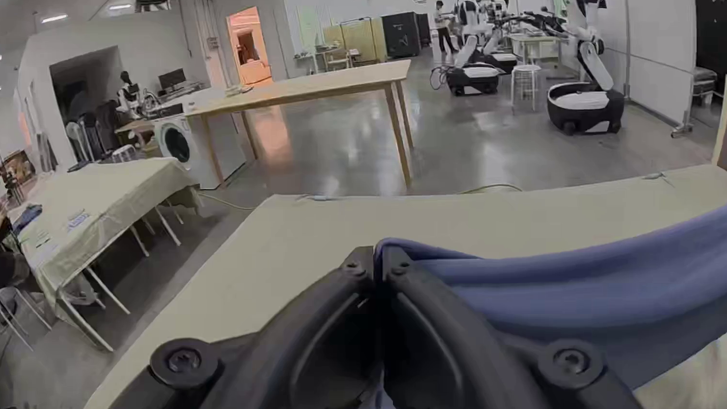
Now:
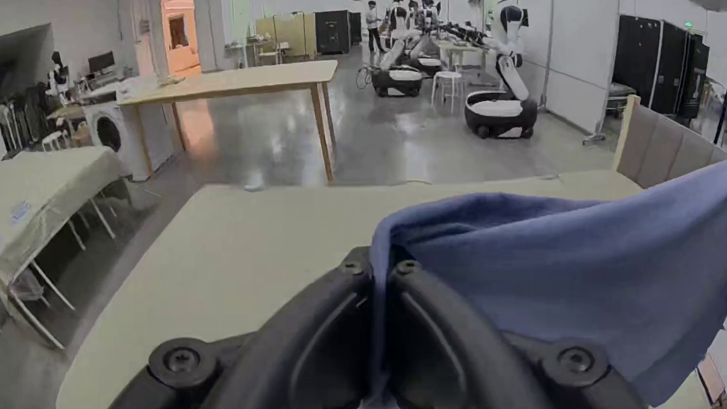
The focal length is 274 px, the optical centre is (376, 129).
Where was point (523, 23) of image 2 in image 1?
[601, 5]
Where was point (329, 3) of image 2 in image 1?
[395, 6]
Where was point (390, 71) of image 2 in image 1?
[465, 69]
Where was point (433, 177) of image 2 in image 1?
[516, 180]
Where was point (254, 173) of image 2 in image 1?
[330, 179]
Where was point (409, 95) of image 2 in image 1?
[486, 93]
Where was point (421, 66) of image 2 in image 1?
[496, 61]
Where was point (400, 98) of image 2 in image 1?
[477, 96]
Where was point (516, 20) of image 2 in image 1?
[593, 2]
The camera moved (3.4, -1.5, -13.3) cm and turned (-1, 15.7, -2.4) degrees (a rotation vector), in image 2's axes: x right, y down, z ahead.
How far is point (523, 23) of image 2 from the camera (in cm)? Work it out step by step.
Match in image 1: (601, 5)
Lens distortion: too large to triangulate
Estimated depth ~ 215.2 cm
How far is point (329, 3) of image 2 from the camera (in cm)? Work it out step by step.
Match in image 1: (395, 6)
Lens distortion: too large to triangulate
Estimated depth ~ 678.8 cm
